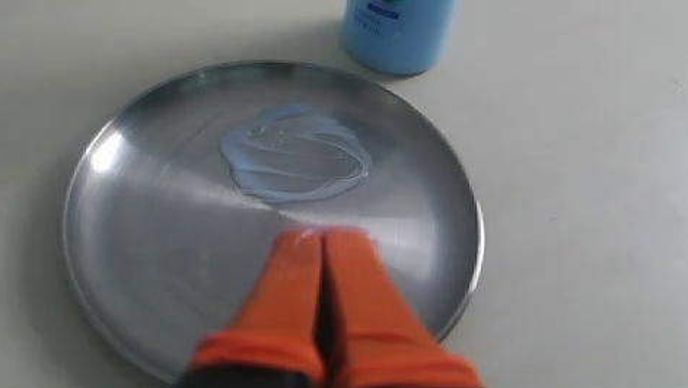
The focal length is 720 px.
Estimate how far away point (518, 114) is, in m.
0.548
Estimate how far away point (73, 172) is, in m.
0.464
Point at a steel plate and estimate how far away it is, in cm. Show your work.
Position in the image: (166, 241)
Opposite edges: (65, 242), (466, 179)
Size in the image = √((466 - 65)² + (242 - 179)²) = 406 px
Actual size ≈ 25.5 cm
Depth = focal length × actual size / size in the image = 720 × 25.5 / 406 = 45.2 cm
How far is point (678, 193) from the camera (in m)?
0.505
